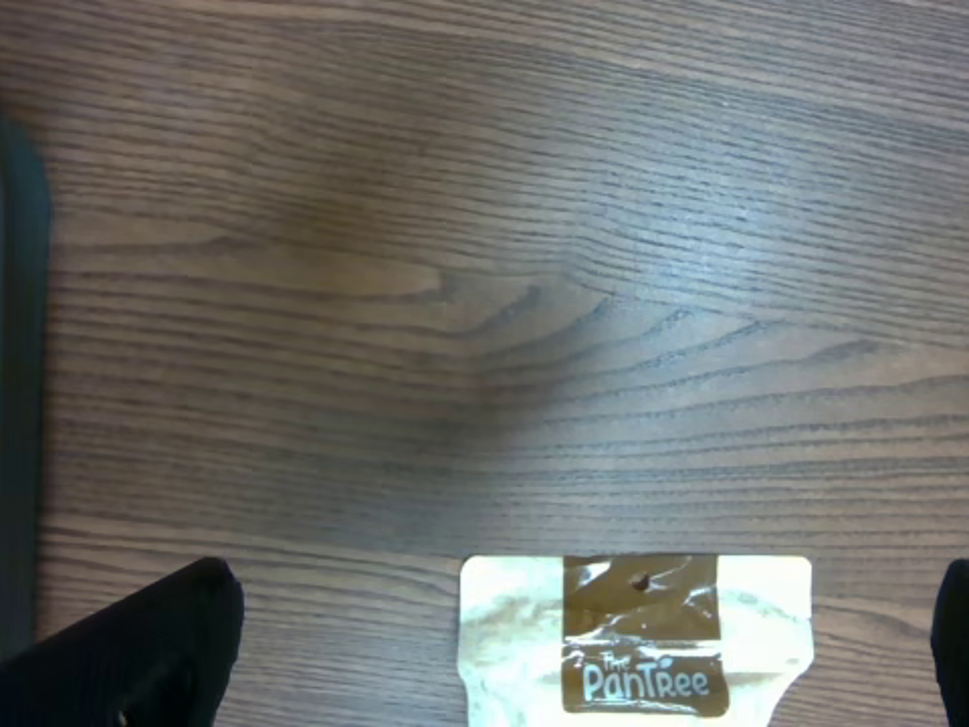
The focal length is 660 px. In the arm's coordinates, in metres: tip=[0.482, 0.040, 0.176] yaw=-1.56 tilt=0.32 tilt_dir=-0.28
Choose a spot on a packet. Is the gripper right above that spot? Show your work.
Packet: at (612, 639)
Spot straight below the gripper: (534, 380)
Offset right in the picture ≈ 0.033 m
Offset up in the picture ≈ -0.110 m
Picture right, in the arm's axes = (cos(yaw), sin(yaw)) = (cos(-1.56), sin(-1.56)) = (0.011, -1.000)
Picture up, in the arm's axes = (-sin(yaw), cos(yaw)) = (1.000, 0.011)
Move = offset right * picture right + offset up * picture up = 0.033 * (0.011, -1.000) + (-0.110) * (1.000, 0.011) = (-0.110, -0.034) m
Target = tip + move = (0.482, 0.040) + (-0.110, -0.034) = (0.372, 0.006) m
Length of the move = sqrt((-0.110)^2 + (-0.034)^2) = 0.115 m
Lined up (within 0.02 m)? 0.115 >= 0.02, so no
